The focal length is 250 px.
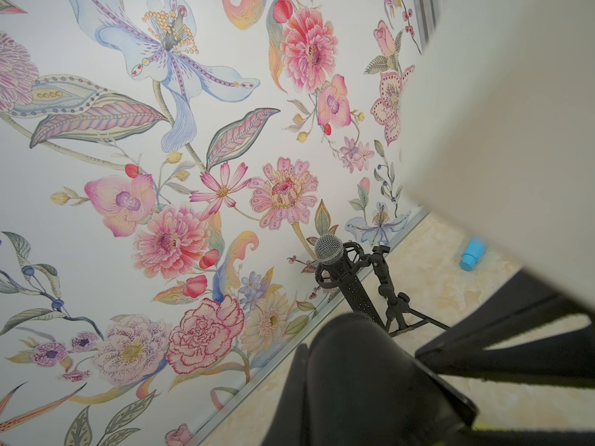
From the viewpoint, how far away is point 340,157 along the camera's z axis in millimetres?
553

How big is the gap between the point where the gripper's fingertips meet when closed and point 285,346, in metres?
0.540

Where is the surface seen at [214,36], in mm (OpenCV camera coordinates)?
(-127, -272, 394)

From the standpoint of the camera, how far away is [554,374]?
0.281ft

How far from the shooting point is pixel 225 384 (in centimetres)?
55.0

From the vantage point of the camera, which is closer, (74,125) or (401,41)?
(74,125)

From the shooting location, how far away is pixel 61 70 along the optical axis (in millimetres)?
332

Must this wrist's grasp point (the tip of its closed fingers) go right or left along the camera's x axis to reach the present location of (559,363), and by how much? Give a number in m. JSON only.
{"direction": "right", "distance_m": 0.090}

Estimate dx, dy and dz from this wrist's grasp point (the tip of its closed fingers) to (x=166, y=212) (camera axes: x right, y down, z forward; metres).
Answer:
(-0.218, -0.066, 0.326)

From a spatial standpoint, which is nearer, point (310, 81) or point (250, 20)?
point (250, 20)

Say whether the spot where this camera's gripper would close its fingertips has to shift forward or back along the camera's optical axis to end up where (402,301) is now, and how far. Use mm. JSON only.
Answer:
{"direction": "forward", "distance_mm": 329}

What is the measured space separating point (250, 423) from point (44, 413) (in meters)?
0.315

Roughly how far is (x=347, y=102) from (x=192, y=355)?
57.2 centimetres

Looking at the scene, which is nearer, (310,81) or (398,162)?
(310,81)

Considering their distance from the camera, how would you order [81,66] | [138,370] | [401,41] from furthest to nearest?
[401,41] > [138,370] > [81,66]

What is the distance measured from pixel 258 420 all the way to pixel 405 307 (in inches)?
13.26

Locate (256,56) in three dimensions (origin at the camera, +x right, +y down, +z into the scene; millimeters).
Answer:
(-69, -265, 426)

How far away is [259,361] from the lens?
0.578m

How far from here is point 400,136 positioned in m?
0.622

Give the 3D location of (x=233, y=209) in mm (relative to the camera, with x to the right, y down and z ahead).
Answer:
(-116, -23, 470)

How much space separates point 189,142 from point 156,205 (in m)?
0.108

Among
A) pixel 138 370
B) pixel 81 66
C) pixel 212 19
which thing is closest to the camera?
pixel 81 66

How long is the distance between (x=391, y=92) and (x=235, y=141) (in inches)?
15.35

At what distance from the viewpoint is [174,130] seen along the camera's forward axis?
40.1cm

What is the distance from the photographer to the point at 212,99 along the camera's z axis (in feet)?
1.355

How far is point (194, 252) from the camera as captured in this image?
0.458m

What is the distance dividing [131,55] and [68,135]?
13.0 centimetres
